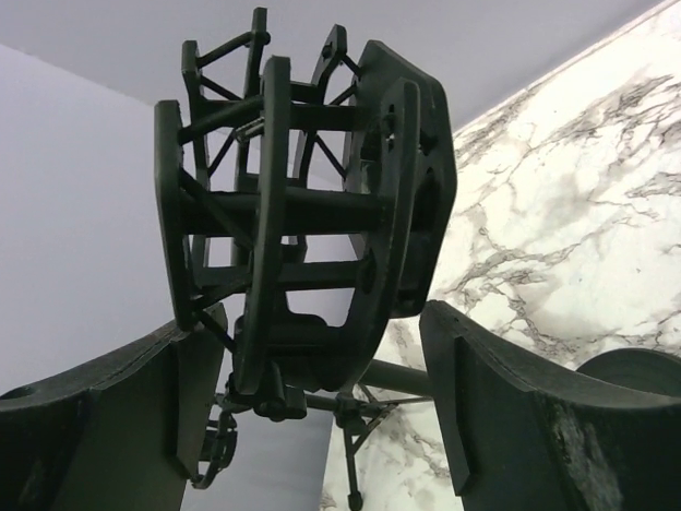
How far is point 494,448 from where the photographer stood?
0.275 ft

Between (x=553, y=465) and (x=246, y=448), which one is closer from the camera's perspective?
(x=553, y=465)

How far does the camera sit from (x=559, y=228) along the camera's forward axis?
0.382m

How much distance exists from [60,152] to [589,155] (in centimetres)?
60.7

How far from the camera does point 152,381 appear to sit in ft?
0.304

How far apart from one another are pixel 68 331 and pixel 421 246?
54.1cm

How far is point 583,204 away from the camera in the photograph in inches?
14.55

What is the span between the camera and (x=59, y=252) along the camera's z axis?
52.0 cm

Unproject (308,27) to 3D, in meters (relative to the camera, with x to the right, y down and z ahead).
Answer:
(-0.035, -0.247, 0.463)

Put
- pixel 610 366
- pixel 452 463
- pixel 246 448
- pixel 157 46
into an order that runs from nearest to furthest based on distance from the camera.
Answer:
pixel 452 463 < pixel 610 366 < pixel 157 46 < pixel 246 448

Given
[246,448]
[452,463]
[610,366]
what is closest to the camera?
[452,463]

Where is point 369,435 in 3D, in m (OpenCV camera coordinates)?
(0.035, 0.219, 0.520)

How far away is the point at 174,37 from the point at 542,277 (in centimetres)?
48.4

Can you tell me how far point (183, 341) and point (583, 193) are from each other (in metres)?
0.372

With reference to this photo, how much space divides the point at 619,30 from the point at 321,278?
0.451m

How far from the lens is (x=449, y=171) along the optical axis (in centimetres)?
9.4

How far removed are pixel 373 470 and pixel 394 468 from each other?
0.038 meters

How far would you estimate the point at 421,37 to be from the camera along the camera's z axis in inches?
17.80

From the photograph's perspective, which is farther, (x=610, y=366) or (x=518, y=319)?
(x=518, y=319)

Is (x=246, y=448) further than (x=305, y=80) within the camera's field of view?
Yes

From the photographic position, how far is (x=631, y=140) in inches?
13.77

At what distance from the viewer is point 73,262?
20.67 inches

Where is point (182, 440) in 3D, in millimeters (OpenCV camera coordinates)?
(-41, 48, 109)
